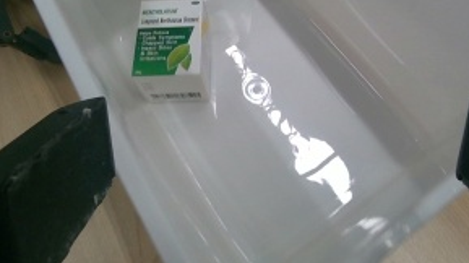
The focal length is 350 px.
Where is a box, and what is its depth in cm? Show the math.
Location: (171, 72)
Edge pixels: (171, 0), (171, 99)
Apparent size = 99 - 0 = 99 px
Physical size ≈ 7.2 cm
Depth = focal length · physical size / apparent size = 350 · 7.2 / 99 = 25.5 cm
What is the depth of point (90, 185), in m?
0.075
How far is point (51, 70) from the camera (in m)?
0.289
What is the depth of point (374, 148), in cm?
25.5
